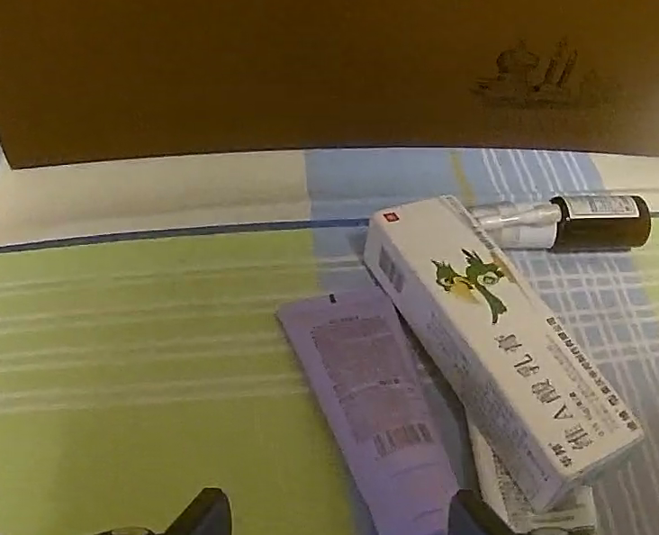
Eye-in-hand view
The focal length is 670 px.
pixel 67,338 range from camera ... 0.242m
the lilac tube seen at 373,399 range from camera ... 0.220m
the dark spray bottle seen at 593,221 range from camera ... 0.273m
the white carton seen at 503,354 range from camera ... 0.214m
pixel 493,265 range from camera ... 0.243m
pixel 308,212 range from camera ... 0.287m
